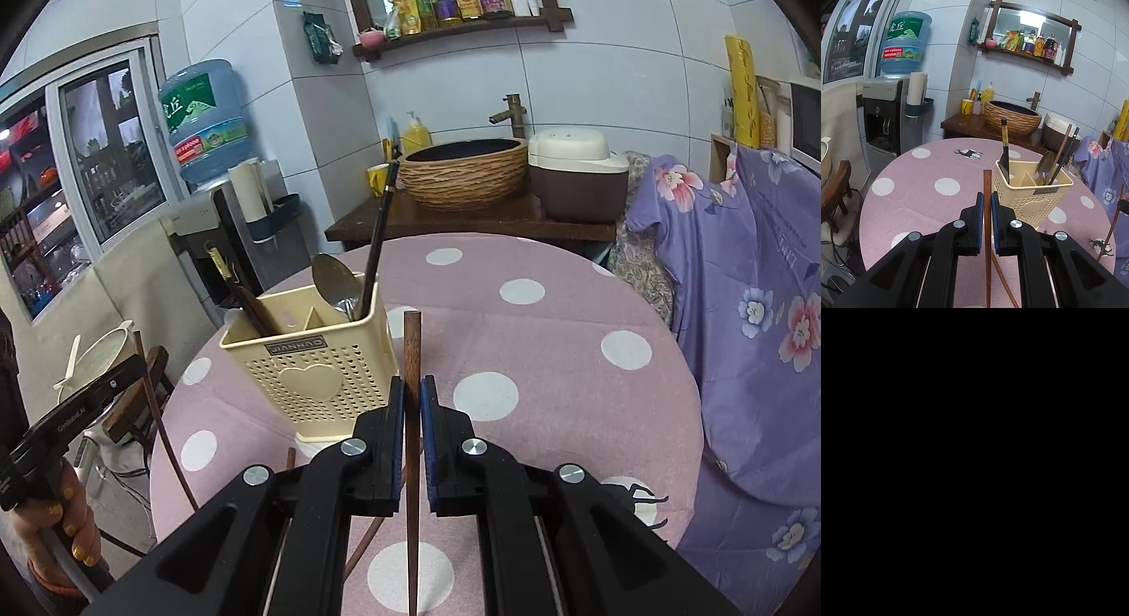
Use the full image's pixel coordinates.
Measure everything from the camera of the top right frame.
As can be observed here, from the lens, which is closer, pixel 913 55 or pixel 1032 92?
pixel 913 55

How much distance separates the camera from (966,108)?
104.7 centimetres

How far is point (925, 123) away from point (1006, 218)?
37.87 inches

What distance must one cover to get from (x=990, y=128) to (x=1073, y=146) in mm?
513

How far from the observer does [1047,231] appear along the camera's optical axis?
28.9 centimetres

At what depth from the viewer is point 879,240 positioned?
0.676ft

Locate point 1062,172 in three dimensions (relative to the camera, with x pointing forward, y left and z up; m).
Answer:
(0.251, -0.173, -0.037)

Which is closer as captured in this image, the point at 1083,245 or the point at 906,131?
the point at 1083,245

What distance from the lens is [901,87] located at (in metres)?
0.60

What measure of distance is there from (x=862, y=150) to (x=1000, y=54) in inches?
49.25

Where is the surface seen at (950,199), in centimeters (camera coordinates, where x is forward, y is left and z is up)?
(34.8, 6.3, -11.3)

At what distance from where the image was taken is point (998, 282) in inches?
7.10

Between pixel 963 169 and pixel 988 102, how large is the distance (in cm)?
53.5

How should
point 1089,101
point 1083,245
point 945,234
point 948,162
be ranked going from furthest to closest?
point 1089,101
point 948,162
point 1083,245
point 945,234

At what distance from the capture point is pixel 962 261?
21.4cm

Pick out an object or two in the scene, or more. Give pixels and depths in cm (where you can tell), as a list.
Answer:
- cream utensil holder (1032, 192): 20.3 cm
- brown wooden chopstick (987, 185): 11.5 cm
- water dispenser (885, 118)
- basket sink (1011, 118): 75.4 cm
- wooden stool (833, 197)
- pink dotted table (921, 170): 42.4 cm

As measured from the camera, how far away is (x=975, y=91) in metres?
1.08

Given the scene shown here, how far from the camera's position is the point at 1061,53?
75.1cm
